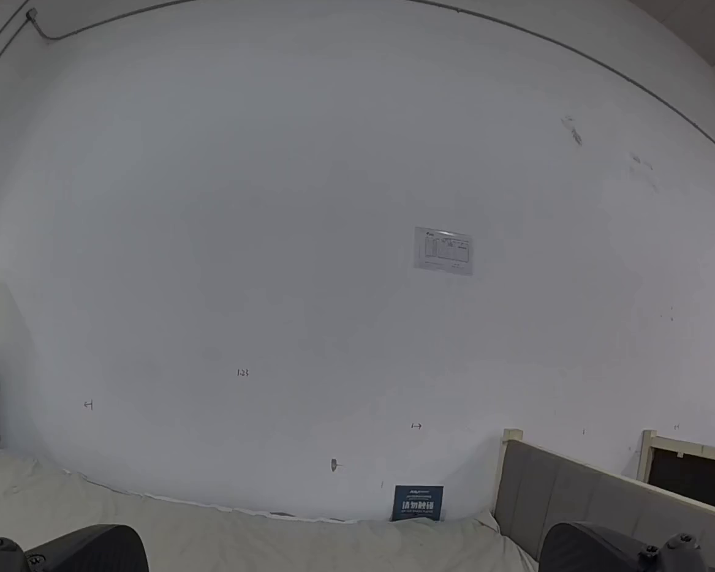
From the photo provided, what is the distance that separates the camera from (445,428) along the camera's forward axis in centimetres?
111.8

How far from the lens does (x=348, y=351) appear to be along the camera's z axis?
3.793 ft

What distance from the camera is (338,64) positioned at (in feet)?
4.800

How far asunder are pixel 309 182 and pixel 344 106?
0.412 m

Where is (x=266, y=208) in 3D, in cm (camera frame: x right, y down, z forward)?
(-32.9, -29.4, 125.1)

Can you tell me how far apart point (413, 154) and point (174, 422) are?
1.367 metres

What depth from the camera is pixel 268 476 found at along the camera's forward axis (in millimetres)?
1020

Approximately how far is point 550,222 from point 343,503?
1395 millimetres

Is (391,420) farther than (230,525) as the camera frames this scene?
Yes

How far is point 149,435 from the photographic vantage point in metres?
1.015

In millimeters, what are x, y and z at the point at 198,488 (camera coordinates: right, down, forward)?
(-563, 683, 982)

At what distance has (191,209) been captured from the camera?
1227mm

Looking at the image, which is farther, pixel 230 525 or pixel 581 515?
pixel 230 525

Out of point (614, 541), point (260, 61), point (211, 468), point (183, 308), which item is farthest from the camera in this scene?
point (260, 61)

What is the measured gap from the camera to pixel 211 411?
1.060 metres

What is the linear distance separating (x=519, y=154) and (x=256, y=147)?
112.8cm

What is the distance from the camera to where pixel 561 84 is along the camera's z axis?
1633mm

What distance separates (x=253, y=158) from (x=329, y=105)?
0.404 m

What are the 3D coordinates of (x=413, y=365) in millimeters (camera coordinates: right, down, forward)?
(193, 269, 1164)

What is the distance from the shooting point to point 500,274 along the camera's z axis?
127.7 cm

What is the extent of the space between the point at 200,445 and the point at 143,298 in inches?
22.82

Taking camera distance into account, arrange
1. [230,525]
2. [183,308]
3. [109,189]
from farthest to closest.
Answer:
1. [109,189]
2. [183,308]
3. [230,525]

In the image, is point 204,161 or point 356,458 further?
point 204,161
